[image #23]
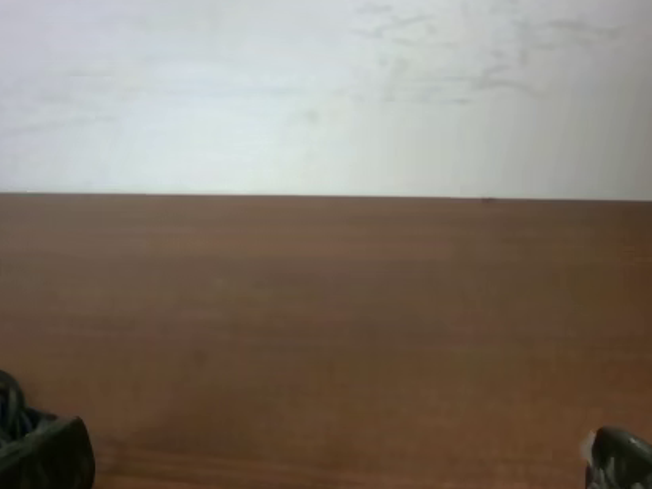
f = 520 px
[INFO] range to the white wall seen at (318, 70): 56.7cm
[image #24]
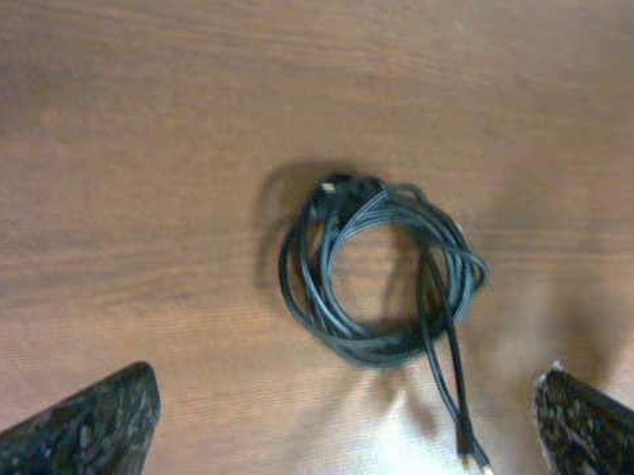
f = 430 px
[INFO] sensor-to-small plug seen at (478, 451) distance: 28.5cm
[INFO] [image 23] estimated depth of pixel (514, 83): 55.1cm
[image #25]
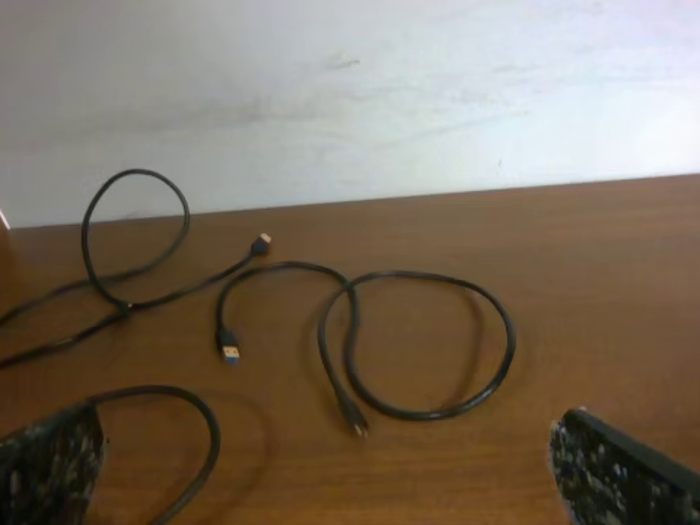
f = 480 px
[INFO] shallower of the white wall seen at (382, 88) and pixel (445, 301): pixel (445, 301)
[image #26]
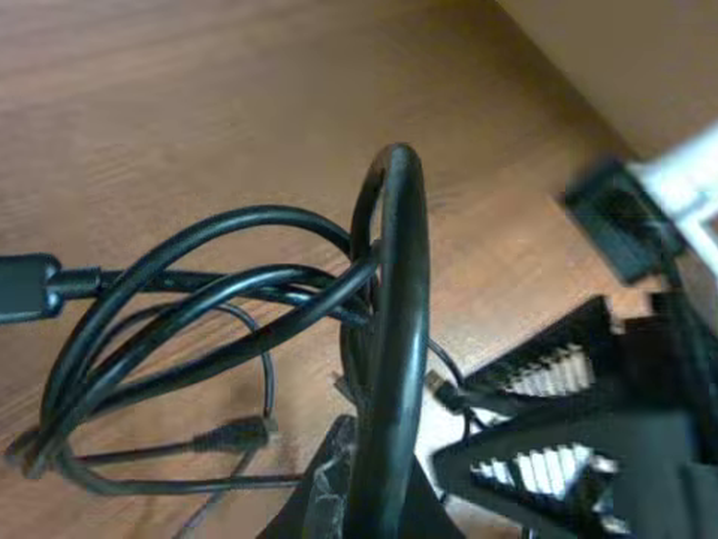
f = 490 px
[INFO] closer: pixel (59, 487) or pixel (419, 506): pixel (419, 506)
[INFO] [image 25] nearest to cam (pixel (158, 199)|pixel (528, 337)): pixel (528, 337)
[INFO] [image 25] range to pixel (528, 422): 30.1cm
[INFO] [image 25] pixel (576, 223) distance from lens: 51.5cm
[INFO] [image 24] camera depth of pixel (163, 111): 29.4cm
